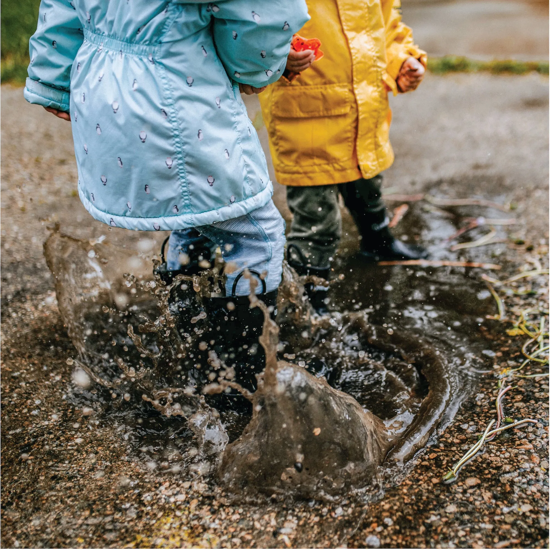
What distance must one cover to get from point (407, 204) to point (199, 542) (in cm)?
246

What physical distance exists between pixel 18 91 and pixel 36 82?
394 cm

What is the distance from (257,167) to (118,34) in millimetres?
470

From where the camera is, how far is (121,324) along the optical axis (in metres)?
2.07

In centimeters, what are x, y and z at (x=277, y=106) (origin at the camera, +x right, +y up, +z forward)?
(1, 60, 192)

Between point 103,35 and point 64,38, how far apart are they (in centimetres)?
20

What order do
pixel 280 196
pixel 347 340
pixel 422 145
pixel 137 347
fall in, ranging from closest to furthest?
pixel 137 347 < pixel 347 340 < pixel 280 196 < pixel 422 145

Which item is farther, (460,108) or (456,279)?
(460,108)

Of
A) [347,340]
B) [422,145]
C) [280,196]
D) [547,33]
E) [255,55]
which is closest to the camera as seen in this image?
[255,55]

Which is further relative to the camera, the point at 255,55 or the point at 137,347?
the point at 137,347

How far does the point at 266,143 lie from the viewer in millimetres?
4090

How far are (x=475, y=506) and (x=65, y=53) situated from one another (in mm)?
1598

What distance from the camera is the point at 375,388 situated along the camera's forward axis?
1.81 metres

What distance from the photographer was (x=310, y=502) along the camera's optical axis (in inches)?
54.0

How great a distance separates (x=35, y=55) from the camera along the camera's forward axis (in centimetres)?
148

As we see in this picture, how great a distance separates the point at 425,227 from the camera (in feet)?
9.87

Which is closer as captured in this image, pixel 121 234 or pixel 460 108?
pixel 121 234

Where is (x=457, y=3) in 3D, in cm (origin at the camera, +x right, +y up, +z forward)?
(351, 522, 1038)

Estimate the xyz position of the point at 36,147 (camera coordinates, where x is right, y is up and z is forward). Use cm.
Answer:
(-171, 91, 388)

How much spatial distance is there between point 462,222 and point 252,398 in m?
2.06

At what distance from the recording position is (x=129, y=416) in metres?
1.72

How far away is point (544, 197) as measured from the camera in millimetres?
3172

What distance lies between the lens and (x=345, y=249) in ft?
8.89
